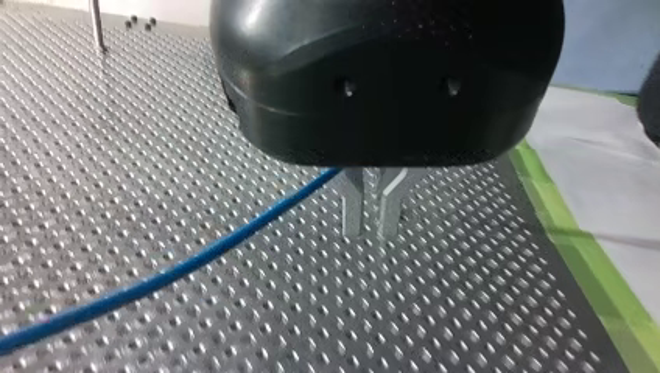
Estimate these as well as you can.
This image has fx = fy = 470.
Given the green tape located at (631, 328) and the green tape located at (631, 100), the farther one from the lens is the green tape located at (631, 100).
